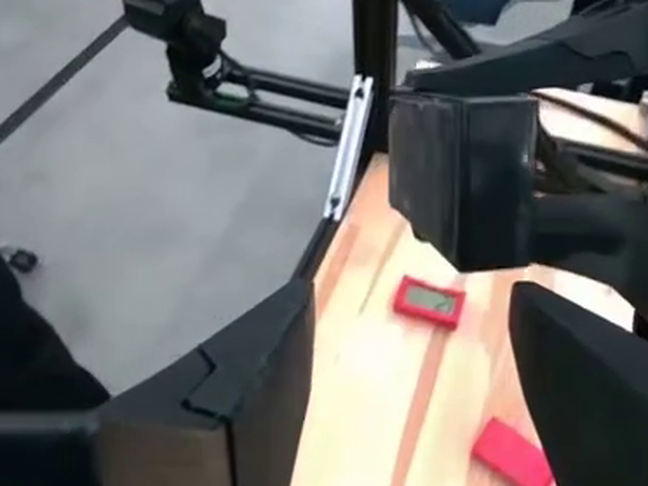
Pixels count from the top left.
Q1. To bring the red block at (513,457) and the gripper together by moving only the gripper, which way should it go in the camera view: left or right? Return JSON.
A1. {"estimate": "right"}

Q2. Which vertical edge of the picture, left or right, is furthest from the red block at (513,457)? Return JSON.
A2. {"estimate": "left"}

